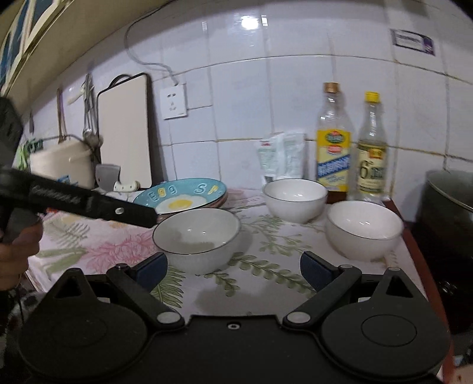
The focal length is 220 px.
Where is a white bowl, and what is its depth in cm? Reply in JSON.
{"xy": [355, 236], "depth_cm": 23.5}
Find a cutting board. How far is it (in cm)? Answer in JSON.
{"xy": [122, 104], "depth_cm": 58.9}
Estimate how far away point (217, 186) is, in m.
0.489
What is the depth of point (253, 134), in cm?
51.7
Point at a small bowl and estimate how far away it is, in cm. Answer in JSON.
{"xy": [294, 193], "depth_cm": 43.0}
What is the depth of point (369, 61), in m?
0.335
